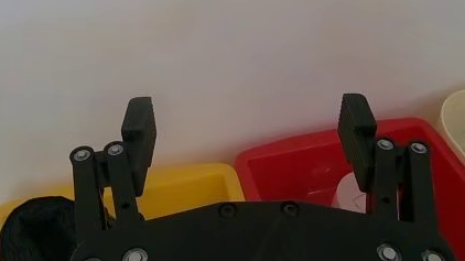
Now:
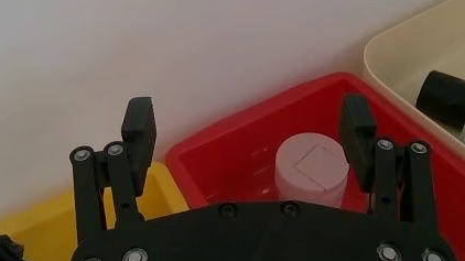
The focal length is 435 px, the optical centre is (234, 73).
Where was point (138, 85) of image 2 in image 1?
[225, 93]
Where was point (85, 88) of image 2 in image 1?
[181, 87]
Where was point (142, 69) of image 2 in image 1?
[233, 81]
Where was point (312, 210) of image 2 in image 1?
on the gripper
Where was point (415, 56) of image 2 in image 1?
out of view
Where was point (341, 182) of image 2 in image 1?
hidden
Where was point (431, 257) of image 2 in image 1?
on the gripper
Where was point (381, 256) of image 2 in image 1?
on the gripper
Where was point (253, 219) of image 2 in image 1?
on the gripper
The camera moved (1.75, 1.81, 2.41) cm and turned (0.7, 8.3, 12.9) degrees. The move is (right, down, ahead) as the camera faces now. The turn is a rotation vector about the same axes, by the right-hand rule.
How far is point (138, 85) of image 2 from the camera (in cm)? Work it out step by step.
Match in image 1: (225, 93)
Lens distortion: small
With the camera's turn undone = (225, 93) rotated by (-0.7, -8.3, -12.9) degrees = (167, 107)
Disparity in x = 167 - 138 = 29 px
Pixels from centre = 167 - 234 = -67 px
Depth = (focal length · move right - pixels from centre · move ahead) / disparity = (435 · 1.75 - (-67) · 2.41) / 29 = (761.25 - (-161.47)) / 29 = 922.72 / 29 = 31.8 cm
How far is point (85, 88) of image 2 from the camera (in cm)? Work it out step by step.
Match in image 1: (181, 87)
Lens distortion: small
With the camera's turn undone = (181, 87) rotated by (-0.7, -8.3, -12.9) degrees = (121, 112)
Disparity in x = 121 - 85 = 36 px
Pixels from centre = 121 - 234 = -113 px
Depth = (focal length · move right - pixels from centre · move ahead) / disparity = (435 · 1.75 - (-113) · 2.41) / 36 = (761.25 - (-272.33)) / 36 = 1033.58 / 36 = 28.7 cm
